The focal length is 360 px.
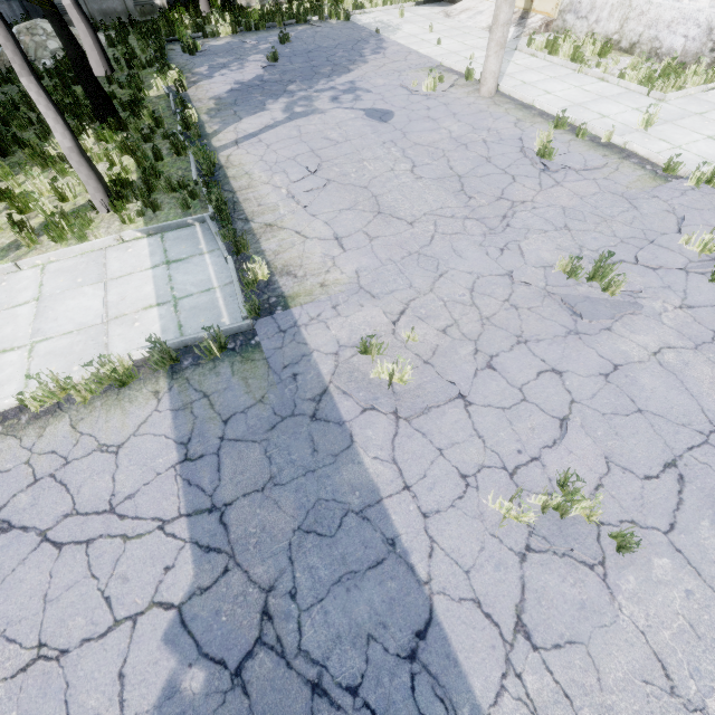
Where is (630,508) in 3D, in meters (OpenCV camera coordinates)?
(2.68, 1.49, 3.51)

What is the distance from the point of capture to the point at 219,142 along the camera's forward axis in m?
9.06

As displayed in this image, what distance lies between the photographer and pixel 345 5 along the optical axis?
1789cm

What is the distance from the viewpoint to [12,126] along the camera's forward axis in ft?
31.8

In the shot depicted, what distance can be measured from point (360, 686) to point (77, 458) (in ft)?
12.2

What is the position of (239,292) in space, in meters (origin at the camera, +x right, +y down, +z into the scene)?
(-1.79, -0.99, 5.42)

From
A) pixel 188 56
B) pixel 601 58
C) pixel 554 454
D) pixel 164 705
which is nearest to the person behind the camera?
pixel 164 705

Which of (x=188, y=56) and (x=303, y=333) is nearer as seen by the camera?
(x=303, y=333)

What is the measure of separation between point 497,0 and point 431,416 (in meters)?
10.9

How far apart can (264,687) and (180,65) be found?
18124mm

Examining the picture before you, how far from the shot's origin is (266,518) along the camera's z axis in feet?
11.7

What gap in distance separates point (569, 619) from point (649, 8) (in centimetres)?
1721

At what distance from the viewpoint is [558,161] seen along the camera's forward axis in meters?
7.80

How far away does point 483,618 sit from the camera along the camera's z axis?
3.03 metres

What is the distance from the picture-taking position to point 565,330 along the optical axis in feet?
16.1

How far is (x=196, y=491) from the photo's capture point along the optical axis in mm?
3771

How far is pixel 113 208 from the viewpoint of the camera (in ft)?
23.1

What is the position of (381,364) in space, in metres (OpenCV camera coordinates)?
(0.30, 0.09, 4.43)

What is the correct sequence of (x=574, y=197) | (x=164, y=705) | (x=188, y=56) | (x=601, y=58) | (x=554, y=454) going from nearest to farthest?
1. (x=164, y=705)
2. (x=554, y=454)
3. (x=574, y=197)
4. (x=601, y=58)
5. (x=188, y=56)

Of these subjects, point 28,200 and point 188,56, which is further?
point 188,56

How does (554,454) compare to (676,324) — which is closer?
(554,454)

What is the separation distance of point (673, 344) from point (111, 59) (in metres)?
20.5

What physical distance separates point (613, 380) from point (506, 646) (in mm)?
3202
